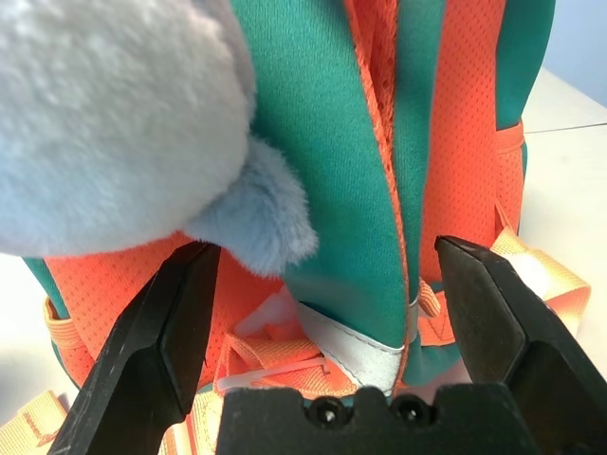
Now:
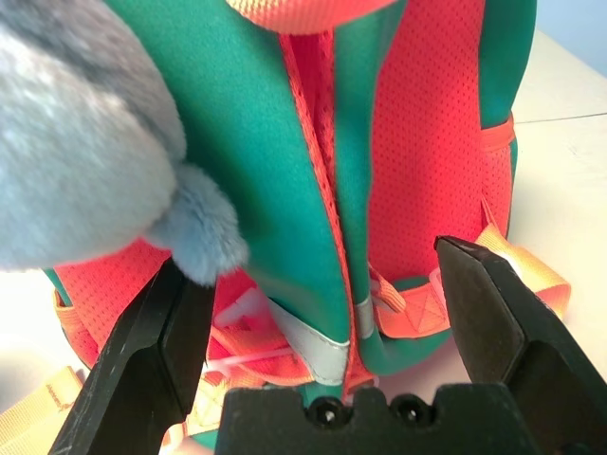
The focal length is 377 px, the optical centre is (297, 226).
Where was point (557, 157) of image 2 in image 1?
[546, 167]
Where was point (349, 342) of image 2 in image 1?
[404, 347]
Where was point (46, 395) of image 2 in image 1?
[25, 425]
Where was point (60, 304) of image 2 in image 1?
[53, 317]
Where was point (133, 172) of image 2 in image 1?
[221, 121]
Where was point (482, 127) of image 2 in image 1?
[497, 128]
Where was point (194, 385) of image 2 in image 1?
on the gripper
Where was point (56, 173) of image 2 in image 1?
[143, 107]
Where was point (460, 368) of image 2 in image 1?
hidden
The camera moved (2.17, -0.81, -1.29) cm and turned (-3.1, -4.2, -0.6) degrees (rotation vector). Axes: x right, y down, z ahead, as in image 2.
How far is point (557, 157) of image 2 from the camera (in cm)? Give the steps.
Same point in image 1: (546, 167)
Lens distortion: small
Corrected for the turn = (546, 167) rotated by (3.1, 4.2, 0.6) degrees = (591, 145)
Shift in x = 591 - 557 = 34 px
Pixels from centre = 591 - 297 = 294 px
Depth = (focal length * move right - pixels from centre * move ahead) / shift = (377 * 2.17 - 294 * (-1.29)) / 34 = (818.09 - (-379.26)) / 34 = 1197.35 / 34 = 35.2 cm
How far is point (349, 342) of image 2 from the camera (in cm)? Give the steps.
Same point in image 1: (404, 347)
Lens distortion: small
Corrected for the turn = (404, 347) rotated by (3.1, 4.2, 0.6) degrees = (431, 329)
Shift in x = 431 - 349 = 82 px
Pixels from centre = 431 - 297 = 134 px
Depth = (focal length * move right - pixels from centre * move ahead) / shift = (377 * 2.17 - 134 * (-1.29)) / 82 = (818.09 - (-172.86)) / 82 = 990.95 / 82 = 12.1 cm
